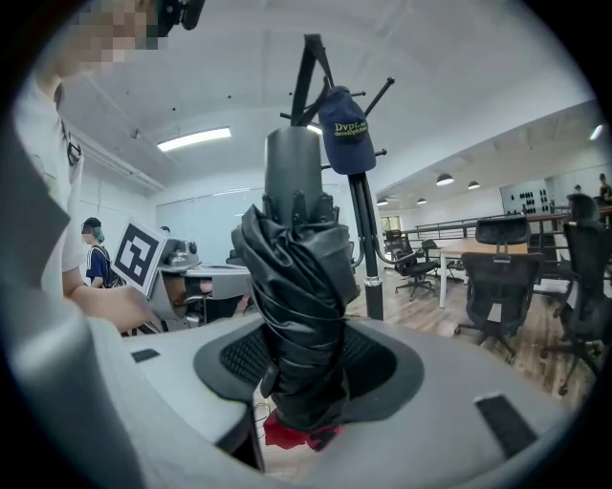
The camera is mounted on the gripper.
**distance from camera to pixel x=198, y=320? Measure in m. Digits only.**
0.149

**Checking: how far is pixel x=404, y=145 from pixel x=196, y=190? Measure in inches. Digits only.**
186.9

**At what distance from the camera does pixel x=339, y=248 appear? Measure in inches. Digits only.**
3.3

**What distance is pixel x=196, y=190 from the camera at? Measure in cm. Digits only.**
281.1

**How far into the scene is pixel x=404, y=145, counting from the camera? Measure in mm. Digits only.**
2332

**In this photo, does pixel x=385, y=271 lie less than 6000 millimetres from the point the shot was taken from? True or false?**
true

